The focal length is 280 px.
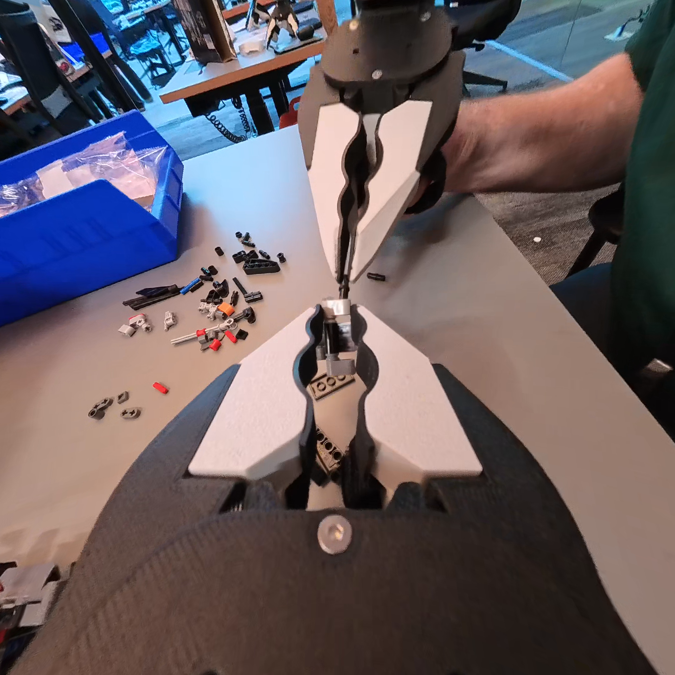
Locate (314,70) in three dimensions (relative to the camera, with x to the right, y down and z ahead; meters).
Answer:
(-0.014, -0.161, 0.170)

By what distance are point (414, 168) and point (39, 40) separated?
2625 mm

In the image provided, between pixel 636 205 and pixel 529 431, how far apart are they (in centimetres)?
17.3

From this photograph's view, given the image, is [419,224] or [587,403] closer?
[587,403]

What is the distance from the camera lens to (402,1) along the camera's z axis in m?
0.158

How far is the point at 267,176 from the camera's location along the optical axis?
41.3 centimetres

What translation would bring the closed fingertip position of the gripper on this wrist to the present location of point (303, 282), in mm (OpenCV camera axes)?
(-32, -37, 121)

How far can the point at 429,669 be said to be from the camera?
36 millimetres

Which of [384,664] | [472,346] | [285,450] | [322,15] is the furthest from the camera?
[322,15]

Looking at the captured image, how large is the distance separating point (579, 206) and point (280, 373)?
1710 millimetres

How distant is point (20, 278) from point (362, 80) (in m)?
0.391

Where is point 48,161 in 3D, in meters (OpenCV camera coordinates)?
(-0.396, -0.241, 0.388)

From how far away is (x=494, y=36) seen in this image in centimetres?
163.0

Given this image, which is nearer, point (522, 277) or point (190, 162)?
point (522, 277)

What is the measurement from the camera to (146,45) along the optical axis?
13.175 ft

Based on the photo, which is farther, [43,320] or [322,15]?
[322,15]

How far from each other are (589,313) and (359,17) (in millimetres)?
314

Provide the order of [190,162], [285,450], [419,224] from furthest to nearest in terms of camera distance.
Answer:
[190,162], [419,224], [285,450]

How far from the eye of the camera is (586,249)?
2.011 feet

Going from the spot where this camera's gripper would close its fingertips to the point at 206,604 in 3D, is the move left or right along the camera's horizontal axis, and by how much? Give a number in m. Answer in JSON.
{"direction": "left", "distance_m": 0.019}

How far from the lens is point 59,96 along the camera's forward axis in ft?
5.486

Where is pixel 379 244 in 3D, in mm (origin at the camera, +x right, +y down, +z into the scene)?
(22, -49, 149)

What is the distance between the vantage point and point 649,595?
12.0 cm

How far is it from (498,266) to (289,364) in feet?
0.704

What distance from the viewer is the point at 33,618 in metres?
0.136

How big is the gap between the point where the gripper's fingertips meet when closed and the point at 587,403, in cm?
15.5

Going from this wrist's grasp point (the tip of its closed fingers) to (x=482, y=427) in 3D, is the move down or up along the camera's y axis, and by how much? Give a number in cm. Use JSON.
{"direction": "down", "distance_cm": 3.9}
